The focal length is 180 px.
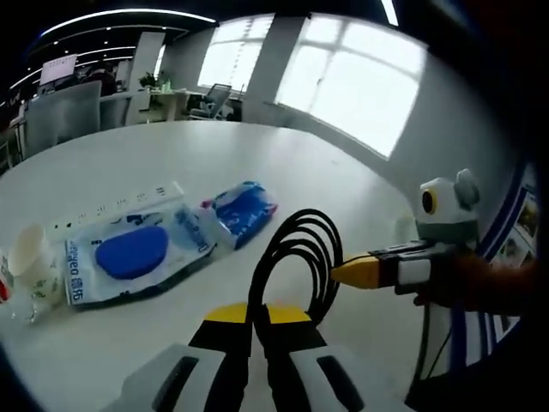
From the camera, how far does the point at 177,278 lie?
201mm

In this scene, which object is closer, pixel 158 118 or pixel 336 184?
pixel 336 184

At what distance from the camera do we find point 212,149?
1.718ft

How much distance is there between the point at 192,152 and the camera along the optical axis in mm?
478

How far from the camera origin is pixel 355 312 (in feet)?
0.75

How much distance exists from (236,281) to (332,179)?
1.717 ft

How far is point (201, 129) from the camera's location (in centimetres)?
67.5

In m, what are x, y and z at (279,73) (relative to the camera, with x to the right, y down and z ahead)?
(0.184, -2.135, 2.072)

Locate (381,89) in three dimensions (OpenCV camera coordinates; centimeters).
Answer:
(127.2, -141.9, 133.8)

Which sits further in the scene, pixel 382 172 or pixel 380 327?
pixel 382 172

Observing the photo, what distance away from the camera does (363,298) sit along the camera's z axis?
0.25 m

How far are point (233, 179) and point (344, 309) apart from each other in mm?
351

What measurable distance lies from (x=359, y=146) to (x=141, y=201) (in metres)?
2.14

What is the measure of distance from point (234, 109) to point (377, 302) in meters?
2.47

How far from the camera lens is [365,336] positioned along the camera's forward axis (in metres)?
0.20

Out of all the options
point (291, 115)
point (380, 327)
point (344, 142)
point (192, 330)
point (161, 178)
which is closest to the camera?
point (192, 330)

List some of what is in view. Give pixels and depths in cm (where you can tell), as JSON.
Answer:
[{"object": "blue sponge", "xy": [129, 254], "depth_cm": 18.1}, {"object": "coiled black cable", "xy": [302, 219]}, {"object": "blue wipes pack", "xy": [245, 210], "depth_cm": 29.3}, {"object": "white table", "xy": [214, 154], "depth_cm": 49.8}, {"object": "white power strip", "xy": [111, 206], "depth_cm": 24.2}, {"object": "paper cup", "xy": [34, 261]}]

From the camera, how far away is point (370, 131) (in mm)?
1658
